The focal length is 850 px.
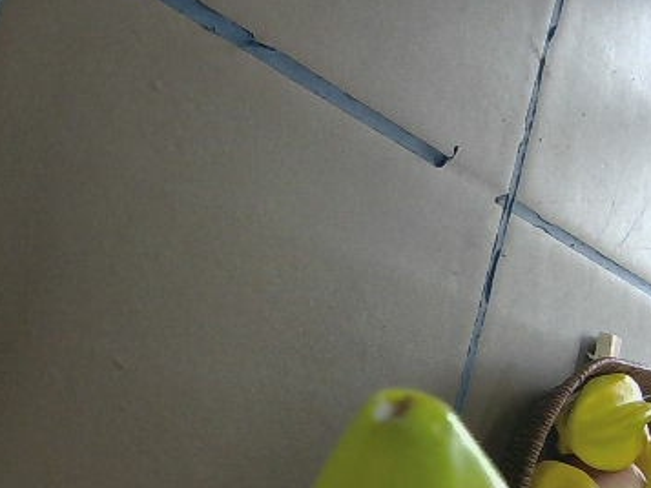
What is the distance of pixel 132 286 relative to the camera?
0.384 meters

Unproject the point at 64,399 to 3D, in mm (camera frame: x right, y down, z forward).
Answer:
(-110, 66, 368)

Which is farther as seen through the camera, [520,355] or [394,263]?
[520,355]

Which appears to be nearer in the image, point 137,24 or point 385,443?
point 385,443

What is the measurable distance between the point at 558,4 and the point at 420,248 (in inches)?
9.31

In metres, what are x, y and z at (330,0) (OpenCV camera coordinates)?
(0.003, -0.131, 0.452)

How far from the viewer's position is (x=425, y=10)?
1.680ft

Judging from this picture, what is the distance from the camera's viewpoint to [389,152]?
0.504m

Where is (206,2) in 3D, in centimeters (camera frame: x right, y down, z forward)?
(-5.5, -11.2, 39.3)

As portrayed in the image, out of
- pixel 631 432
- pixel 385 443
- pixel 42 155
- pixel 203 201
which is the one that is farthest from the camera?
pixel 631 432

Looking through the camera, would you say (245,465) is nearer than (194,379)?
No

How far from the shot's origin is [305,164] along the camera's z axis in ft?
1.491

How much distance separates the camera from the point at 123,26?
36.4cm

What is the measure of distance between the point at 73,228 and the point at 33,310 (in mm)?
37

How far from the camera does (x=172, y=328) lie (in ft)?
1.324

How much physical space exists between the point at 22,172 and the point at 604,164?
0.525 metres

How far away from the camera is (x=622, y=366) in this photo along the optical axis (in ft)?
2.278

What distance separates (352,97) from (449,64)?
0.313 ft

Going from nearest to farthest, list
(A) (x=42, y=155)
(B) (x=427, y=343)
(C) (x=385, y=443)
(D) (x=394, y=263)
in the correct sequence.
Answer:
1. (C) (x=385, y=443)
2. (A) (x=42, y=155)
3. (D) (x=394, y=263)
4. (B) (x=427, y=343)

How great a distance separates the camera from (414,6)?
0.504 metres

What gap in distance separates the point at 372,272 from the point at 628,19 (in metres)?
0.381

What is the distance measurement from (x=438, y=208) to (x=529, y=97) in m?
0.132

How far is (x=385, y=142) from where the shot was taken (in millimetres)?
500
